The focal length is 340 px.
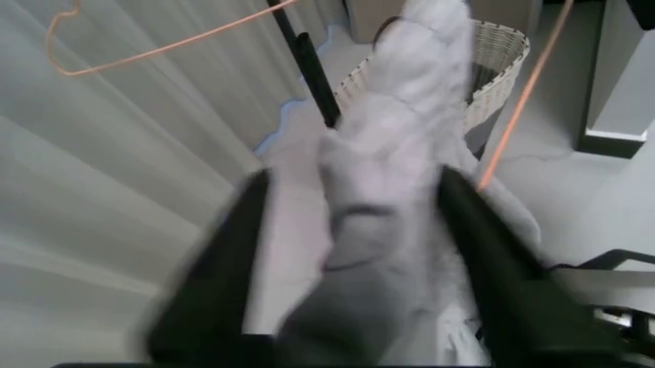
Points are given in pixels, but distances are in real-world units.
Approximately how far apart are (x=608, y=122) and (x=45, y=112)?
149.7 centimetres

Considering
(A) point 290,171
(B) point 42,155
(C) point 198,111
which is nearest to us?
(B) point 42,155

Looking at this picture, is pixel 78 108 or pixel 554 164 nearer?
pixel 78 108

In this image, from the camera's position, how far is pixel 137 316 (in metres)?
1.137

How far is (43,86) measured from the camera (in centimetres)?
77.0

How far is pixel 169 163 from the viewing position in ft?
3.660

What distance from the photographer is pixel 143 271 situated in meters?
1.099

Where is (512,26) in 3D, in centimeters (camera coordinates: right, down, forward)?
(77.4, -66.4, 136.4)

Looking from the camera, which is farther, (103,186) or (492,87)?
(103,186)

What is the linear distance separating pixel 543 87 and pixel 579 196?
46.5 cm

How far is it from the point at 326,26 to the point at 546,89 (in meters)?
1.097

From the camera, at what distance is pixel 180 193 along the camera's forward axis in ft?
3.928

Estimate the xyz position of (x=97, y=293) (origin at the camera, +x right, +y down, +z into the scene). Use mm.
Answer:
(-696, 330, 1011)

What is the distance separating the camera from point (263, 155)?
1521 millimetres

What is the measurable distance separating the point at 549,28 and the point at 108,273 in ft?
6.167

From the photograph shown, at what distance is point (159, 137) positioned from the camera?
1.021 m

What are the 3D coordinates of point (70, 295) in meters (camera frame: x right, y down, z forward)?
(-0.726, 0.313, 0.940)

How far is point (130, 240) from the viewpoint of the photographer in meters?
1.070

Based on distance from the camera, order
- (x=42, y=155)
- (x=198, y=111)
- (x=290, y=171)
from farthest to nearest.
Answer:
(x=290, y=171)
(x=198, y=111)
(x=42, y=155)

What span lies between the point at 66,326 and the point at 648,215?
5.502 feet

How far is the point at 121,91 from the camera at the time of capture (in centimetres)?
89.2

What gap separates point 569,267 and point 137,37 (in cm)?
123.1

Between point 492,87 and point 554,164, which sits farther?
point 554,164
